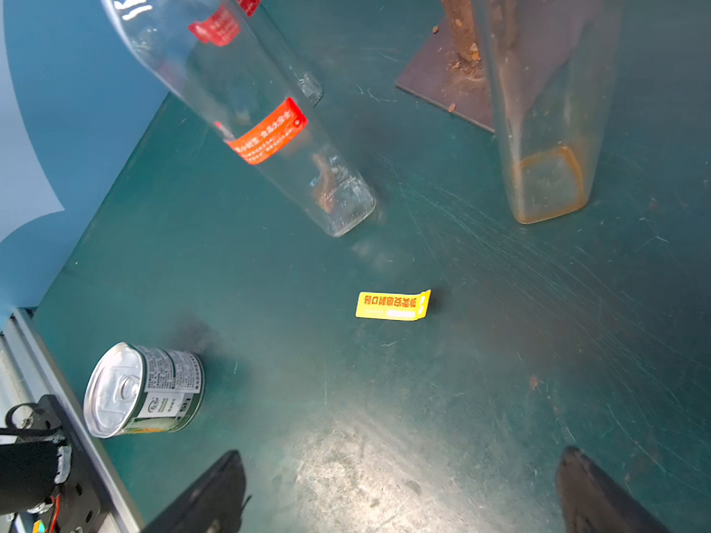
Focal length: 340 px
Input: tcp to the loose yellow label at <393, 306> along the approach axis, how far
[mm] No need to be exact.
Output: Approximately 187 millimeters.
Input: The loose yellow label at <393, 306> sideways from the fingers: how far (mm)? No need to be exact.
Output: Close to 1 millimeter left.
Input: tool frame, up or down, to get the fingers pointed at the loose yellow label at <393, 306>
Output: Move down.
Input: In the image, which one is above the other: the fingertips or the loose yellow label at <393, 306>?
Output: The loose yellow label at <393, 306> appears above the fingertips in the image.
